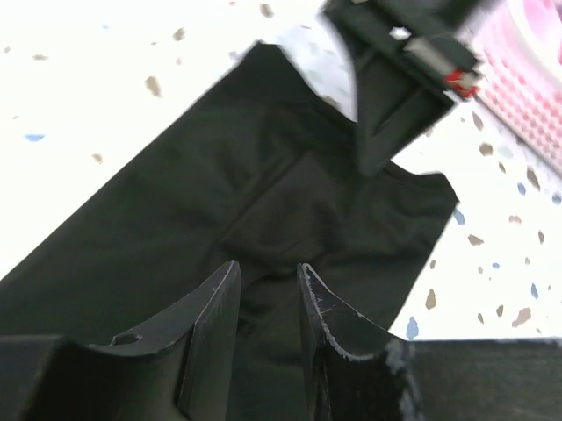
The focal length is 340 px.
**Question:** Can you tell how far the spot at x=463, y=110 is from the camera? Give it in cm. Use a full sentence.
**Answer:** From where the picture was taken, the spot at x=463, y=110 is about 37.5 centimeters away.

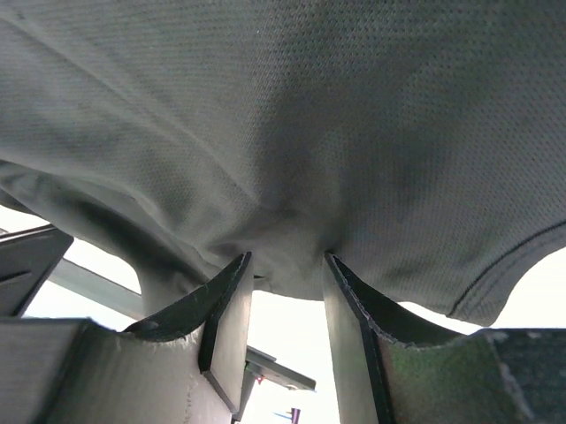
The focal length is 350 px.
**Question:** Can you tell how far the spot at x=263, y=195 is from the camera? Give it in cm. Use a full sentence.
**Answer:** From where the picture was taken, the spot at x=263, y=195 is about 12.0 centimeters away.

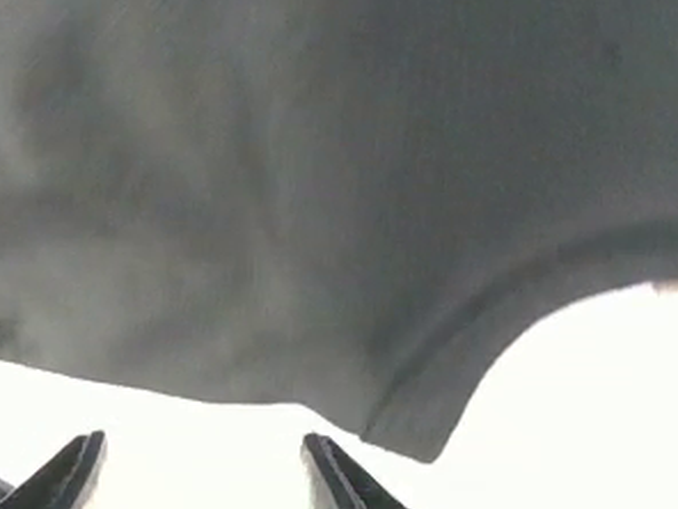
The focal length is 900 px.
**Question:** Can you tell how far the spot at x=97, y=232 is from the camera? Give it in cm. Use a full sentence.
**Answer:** From where the picture was taken, the spot at x=97, y=232 is about 18.1 centimeters away.

